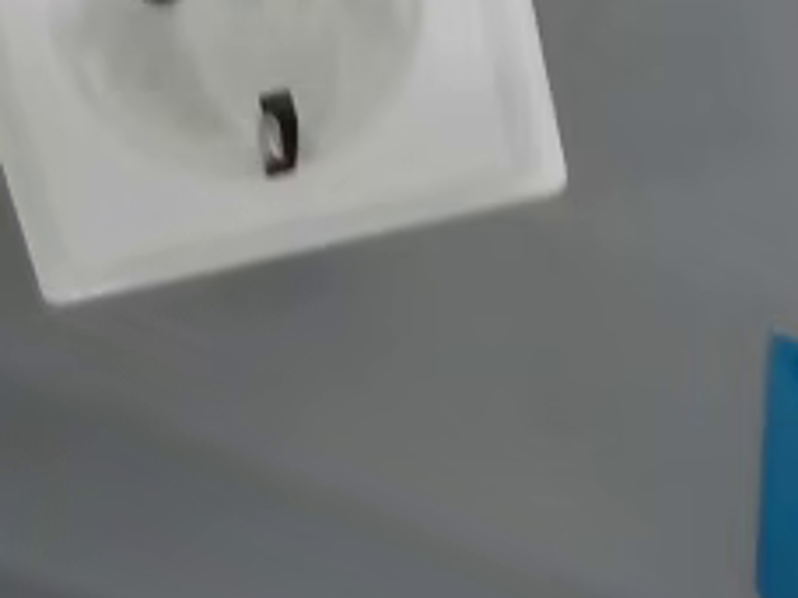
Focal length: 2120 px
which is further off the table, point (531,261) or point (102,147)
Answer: point (102,147)
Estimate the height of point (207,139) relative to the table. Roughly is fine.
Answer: roughly 4 centimetres
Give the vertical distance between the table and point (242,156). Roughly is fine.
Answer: roughly 4 centimetres
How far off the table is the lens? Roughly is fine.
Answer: roughly 27 centimetres
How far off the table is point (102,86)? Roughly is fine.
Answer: roughly 5 centimetres
